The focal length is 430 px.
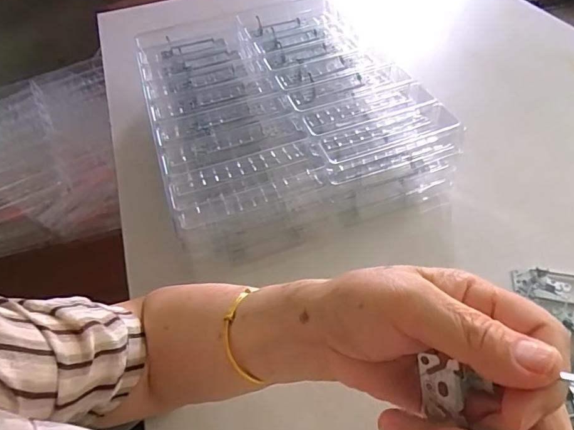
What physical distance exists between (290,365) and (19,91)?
3.234 feet

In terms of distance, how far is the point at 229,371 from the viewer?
0.347 metres

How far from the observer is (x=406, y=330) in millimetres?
202

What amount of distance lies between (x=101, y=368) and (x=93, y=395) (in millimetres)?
18

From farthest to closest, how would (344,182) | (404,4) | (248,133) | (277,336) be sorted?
(404,4)
(248,133)
(344,182)
(277,336)

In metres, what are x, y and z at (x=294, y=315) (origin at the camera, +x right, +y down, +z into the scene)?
(0.005, 0.059, 0.261)

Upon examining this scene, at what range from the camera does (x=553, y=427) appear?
0.634ft

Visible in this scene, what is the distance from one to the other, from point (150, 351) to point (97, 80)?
0.862m

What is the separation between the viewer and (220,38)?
27.25 inches

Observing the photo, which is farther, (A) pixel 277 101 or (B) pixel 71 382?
(A) pixel 277 101

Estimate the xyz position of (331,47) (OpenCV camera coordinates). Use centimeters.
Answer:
(7.0, -26.4, 65.5)

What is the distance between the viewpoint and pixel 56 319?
0.311 m

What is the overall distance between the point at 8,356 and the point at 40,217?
606mm

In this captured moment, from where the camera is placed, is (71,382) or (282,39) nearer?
(71,382)

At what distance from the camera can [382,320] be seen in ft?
0.683

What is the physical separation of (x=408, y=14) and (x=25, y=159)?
98.8 centimetres

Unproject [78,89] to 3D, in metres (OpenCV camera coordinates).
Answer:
(-0.493, -0.300, 1.031)

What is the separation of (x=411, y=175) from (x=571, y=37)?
0.564m

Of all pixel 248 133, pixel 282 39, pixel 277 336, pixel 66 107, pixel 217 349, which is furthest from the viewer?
pixel 66 107

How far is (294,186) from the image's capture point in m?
0.475

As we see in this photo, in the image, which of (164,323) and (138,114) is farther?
(138,114)

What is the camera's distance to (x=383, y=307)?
0.207 m

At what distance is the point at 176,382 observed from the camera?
36.6 centimetres
